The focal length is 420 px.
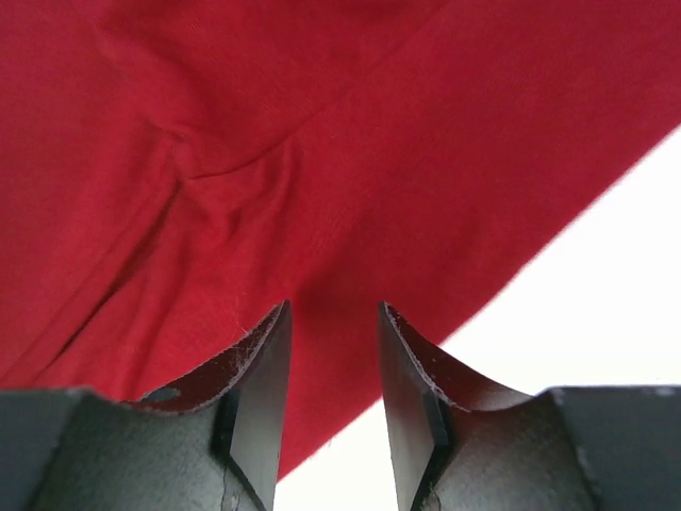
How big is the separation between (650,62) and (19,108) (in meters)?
0.22

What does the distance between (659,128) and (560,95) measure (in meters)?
0.04

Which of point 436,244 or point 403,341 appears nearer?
point 403,341

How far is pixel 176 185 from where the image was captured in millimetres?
147

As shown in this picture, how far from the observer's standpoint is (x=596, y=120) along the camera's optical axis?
0.478 feet

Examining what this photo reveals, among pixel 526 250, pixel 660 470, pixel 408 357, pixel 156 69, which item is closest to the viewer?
pixel 660 470

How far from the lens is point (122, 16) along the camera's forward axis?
130mm

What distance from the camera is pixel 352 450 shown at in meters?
0.19

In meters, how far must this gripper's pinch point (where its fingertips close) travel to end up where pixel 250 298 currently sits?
0.03

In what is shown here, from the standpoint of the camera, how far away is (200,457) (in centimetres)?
5.4

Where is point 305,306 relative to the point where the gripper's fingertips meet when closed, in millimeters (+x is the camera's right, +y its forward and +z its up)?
(-11, 13, 1)

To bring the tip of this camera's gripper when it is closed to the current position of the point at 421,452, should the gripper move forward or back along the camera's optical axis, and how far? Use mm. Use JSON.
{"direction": "back", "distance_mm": 77}

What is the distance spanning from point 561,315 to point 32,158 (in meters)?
0.21

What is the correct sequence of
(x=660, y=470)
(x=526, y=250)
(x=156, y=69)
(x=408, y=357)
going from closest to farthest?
(x=660, y=470) < (x=408, y=357) < (x=156, y=69) < (x=526, y=250)

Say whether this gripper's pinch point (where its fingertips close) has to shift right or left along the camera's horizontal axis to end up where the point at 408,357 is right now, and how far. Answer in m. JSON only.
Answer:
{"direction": "right", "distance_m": 0.018}

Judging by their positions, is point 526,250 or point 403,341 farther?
point 526,250

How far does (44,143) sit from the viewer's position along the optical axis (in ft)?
0.47

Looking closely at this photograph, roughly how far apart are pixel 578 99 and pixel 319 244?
0.10m

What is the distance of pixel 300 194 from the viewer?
0.492 feet

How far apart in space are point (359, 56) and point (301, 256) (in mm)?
72

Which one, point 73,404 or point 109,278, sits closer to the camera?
point 73,404

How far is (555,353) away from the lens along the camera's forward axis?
0.17m

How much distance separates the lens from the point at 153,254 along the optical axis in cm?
15.6

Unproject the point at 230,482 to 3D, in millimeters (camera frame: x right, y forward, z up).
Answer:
(-18, 67, -37)

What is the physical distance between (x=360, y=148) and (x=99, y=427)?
0.12m

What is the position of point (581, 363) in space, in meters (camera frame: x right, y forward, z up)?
(0.102, 0.173, -0.045)

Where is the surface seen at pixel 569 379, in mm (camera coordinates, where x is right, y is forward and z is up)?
(99, 176, -52)
